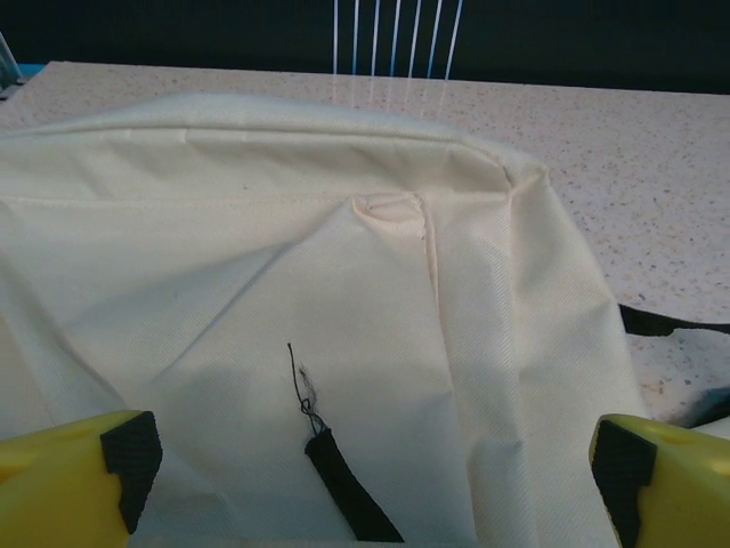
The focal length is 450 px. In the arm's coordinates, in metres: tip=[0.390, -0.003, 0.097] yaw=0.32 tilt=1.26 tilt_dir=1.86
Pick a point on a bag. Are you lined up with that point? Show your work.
Bag: pixel (285, 263)
Where the gripper would land if lowered straight down: (355, 526)
Gap right in the picture ≈ -0.035 m
Gap up in the picture ≈ 0.096 m
Picture right, in the arm's axes = (cos(yaw), sin(yaw)) = (cos(0.32), sin(0.32)) = (0.949, 0.315)
Picture up, in the arm's axes = (-sin(yaw), cos(yaw)) = (-0.315, 0.949)
Move = gap right * picture right + gap up * picture up = -0.035 * (0.949, 0.315) + 0.096 * (-0.315, 0.949) = (-0.063, 0.080) m
New position = tip + move = (0.390, -0.003) + (-0.063, 0.080) = (0.327, 0.077) m
Length of the move = sqrt((-0.063)^2 + 0.080^2) = 0.102 m
Lined up (within 0.02 m)? 0.102 >= 0.02, so no
